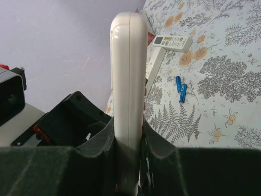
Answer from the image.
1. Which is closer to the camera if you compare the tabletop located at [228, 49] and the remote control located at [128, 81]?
The remote control
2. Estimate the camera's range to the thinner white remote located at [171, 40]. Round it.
About 43 cm
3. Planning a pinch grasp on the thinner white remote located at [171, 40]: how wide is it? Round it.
About 4 cm
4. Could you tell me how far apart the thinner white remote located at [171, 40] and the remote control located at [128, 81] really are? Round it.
About 40 cm
